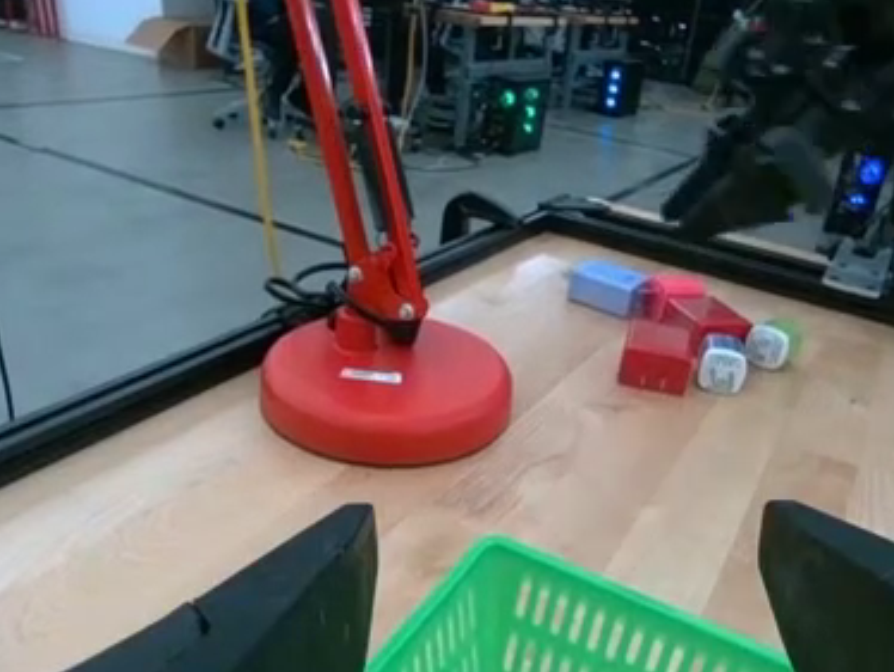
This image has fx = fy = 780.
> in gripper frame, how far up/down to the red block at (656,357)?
down: 0.095 m
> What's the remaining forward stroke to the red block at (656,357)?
~0.386 m
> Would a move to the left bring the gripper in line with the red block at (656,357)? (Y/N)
N
